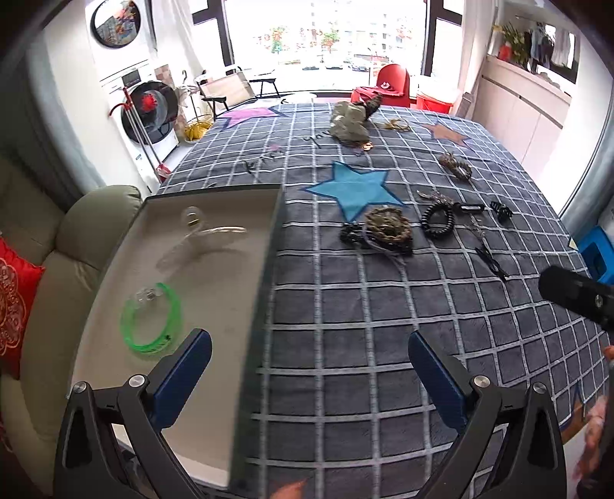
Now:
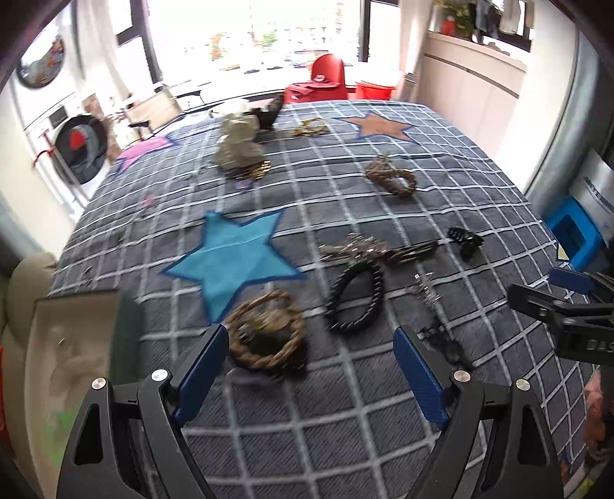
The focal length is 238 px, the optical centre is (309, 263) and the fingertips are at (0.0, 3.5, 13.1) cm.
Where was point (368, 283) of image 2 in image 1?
[444, 217]
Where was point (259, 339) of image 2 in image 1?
[386, 228]
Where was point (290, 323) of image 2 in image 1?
[402, 225]
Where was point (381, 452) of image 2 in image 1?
[458, 311]
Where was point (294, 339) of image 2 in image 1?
[407, 231]
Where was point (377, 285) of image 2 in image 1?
[450, 217]
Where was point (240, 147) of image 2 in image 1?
[354, 126]
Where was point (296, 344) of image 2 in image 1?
[408, 234]
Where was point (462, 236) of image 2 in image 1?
[499, 207]
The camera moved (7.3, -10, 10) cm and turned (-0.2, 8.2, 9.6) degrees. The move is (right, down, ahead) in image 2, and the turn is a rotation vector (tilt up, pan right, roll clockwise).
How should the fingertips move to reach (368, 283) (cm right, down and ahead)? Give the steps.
In image 1: (444, 217)
Lens distortion: too large to triangulate
Depth ≈ 18.7 cm
Right of the camera ≈ 4.8 cm
Down from the camera ≈ 1.7 cm
Offset = (right, down, depth) − fingertips = (4.8, 1.7, 18.7) − (0.0, 3.5, 13.1) = (4.8, -1.8, 5.6) cm
Would closing now pinch that exact spot? no
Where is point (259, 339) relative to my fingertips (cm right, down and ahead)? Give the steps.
In image 1: (386, 228)
Lens distortion: small
Corrected for the turn = (386, 228) rotated by (0.2, -8.2, -9.6) degrees = (343, 219)
Parallax in y = 219 − 339 = -120 px
Pixels from centre = 219 − 263 = -44 px
Depth = (focal length × move down − pixels from centre × move ahead) / parallax = (238 × (-10) − (-44) × 10) / (-120) = (-2380 − (-440)) / (-120) = -1940 / (-120) = 16.2 cm
Right of the camera ≈ -3.6 cm
Down from the camera ≈ 5.5 cm
Offset = (right, down, depth) − fingertips = (-3.6, 5.5, 16.2) − (0.0, 3.5, 13.1) = (-3.6, 2.0, 3.1) cm
Would closing now pinch that exact spot? no
